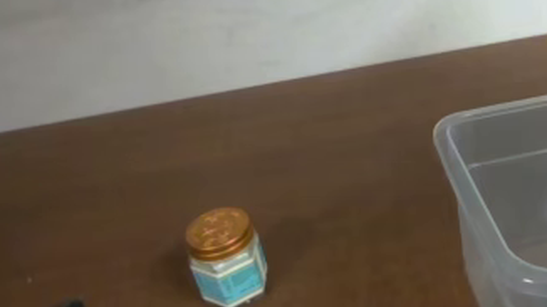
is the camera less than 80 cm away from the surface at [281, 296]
yep
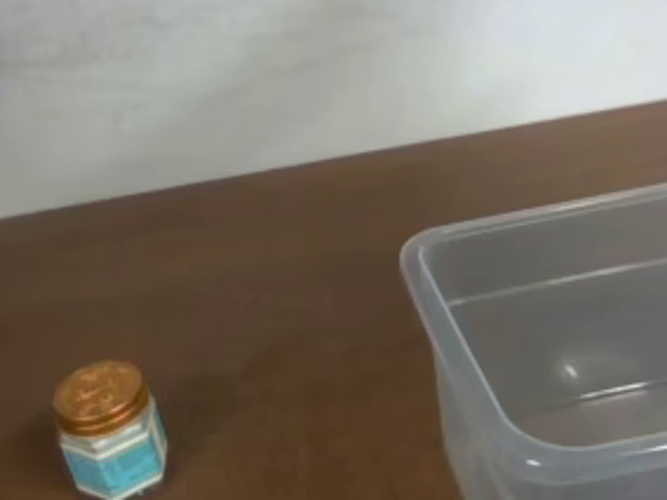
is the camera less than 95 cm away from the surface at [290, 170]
yep
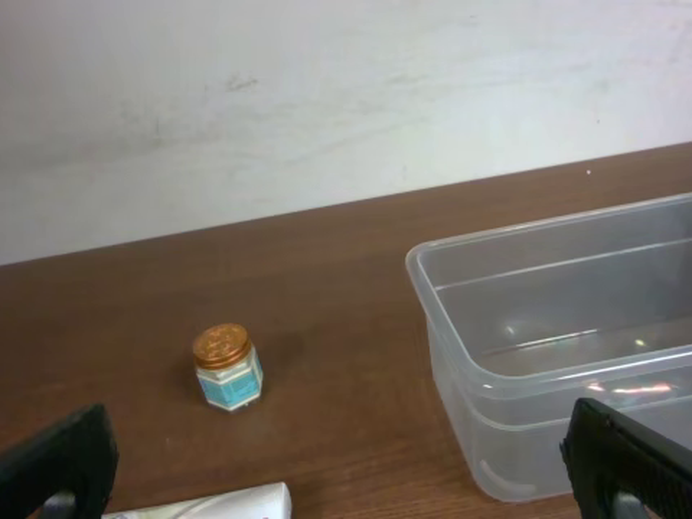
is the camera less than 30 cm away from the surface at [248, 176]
nope
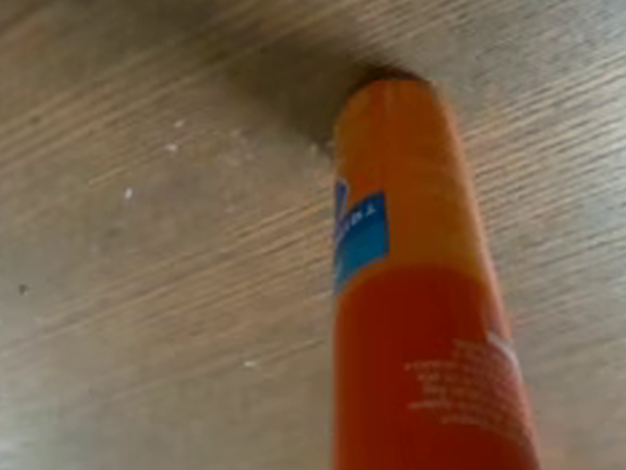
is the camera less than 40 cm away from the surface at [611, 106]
yep
